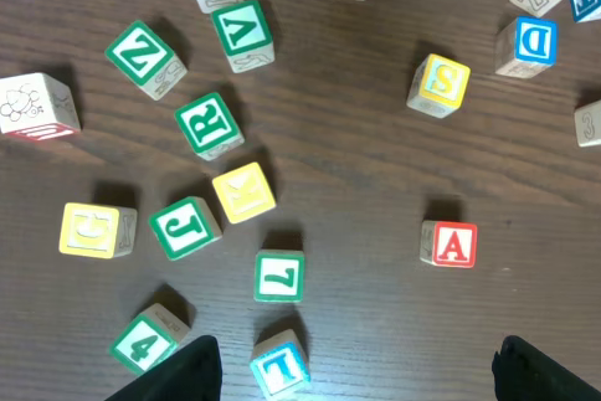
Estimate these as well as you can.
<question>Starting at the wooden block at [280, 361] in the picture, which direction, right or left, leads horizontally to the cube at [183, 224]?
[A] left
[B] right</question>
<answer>[A]</answer>
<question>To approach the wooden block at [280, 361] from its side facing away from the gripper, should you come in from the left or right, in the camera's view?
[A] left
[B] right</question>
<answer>[A]</answer>
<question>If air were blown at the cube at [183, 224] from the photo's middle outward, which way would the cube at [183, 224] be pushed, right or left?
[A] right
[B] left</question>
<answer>[B]</answer>
